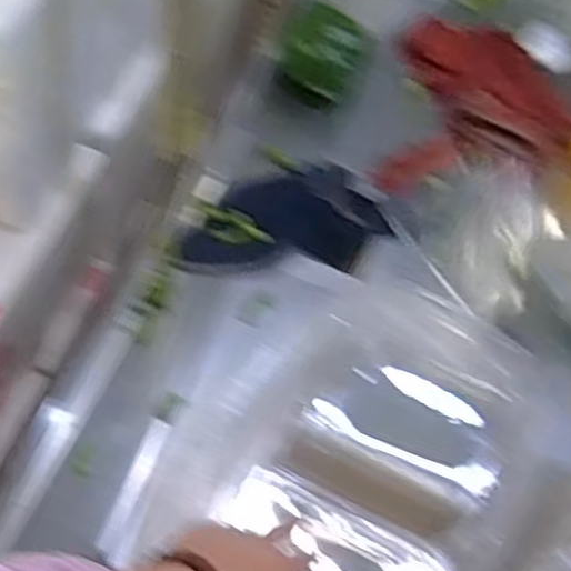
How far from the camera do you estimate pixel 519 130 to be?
0.894 meters

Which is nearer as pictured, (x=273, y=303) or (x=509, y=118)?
(x=273, y=303)

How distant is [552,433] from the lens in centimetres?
63.6

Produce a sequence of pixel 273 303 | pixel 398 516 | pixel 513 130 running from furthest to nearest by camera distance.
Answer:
1. pixel 513 130
2. pixel 273 303
3. pixel 398 516

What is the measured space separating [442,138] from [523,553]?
1.458 feet

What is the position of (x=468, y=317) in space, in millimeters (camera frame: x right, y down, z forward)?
(154, 32, 711)

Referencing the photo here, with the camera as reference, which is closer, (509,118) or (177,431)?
(177,431)

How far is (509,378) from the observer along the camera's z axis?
670 millimetres

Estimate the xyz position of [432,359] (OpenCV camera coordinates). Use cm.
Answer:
(12.3, 6.7, 69.4)

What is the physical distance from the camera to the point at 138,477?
27.80 inches

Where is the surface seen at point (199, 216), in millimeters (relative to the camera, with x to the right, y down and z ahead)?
(-83, -64, 746)

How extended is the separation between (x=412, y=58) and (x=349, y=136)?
106 mm

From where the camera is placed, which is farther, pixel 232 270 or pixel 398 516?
pixel 232 270

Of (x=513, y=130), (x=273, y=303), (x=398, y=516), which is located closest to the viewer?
(x=398, y=516)

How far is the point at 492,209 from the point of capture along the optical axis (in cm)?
81.7

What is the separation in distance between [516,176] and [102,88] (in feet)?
1.598

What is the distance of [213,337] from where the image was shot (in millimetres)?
733

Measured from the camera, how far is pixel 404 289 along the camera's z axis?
0.745 m

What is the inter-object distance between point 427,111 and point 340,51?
0.113m

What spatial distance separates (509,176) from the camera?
842 mm

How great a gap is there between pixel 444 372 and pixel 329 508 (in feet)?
0.522

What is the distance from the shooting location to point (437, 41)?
0.935 m

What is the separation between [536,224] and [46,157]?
507mm
